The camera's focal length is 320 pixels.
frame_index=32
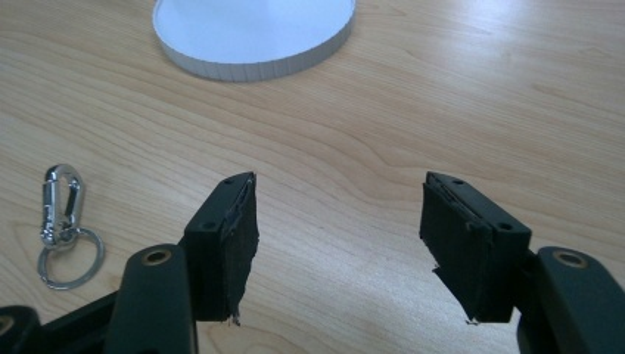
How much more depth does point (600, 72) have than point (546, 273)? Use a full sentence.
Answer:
The depth offset of point (600, 72) relative to point (546, 273) is 7 inches.
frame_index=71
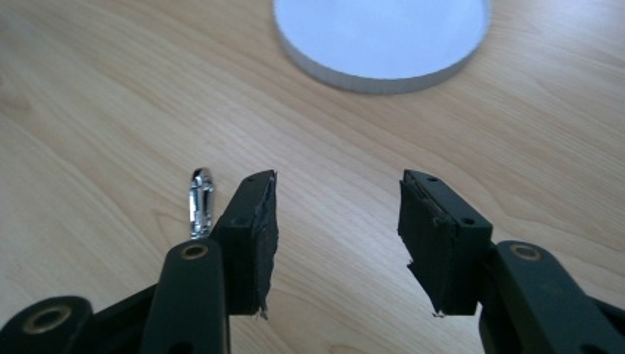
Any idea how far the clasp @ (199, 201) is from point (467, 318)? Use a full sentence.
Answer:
The estimated distance from point (467, 318) to the clasp @ (199, 201) is 6 inches.
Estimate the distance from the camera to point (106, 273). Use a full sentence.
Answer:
The camera sees point (106, 273) at a depth of 7 inches.
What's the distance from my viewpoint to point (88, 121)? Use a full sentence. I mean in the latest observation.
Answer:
Point (88, 121) lies at roughly 9 inches from the camera.
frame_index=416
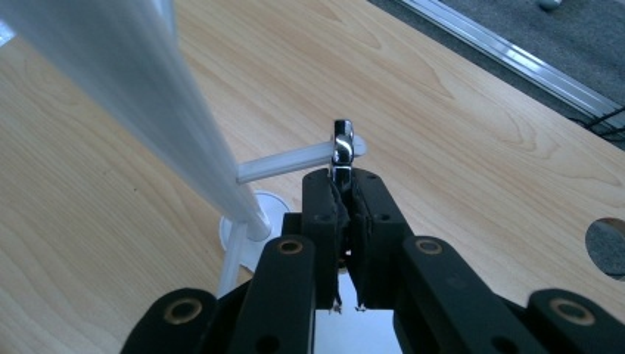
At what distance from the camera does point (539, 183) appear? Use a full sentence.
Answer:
The estimated depth of point (539, 183) from the camera is 11 inches.
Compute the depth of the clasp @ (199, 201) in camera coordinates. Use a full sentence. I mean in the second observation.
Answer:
The clasp @ (199, 201) appears at a camera distance of 7 inches.
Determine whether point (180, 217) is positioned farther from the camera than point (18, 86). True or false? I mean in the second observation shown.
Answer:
false
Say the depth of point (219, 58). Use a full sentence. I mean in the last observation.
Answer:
Point (219, 58) appears at a camera distance of 12 inches.
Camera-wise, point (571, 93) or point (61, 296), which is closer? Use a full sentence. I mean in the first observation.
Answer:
Checking point (571, 93) against point (61, 296), the one with less depth is point (61, 296).
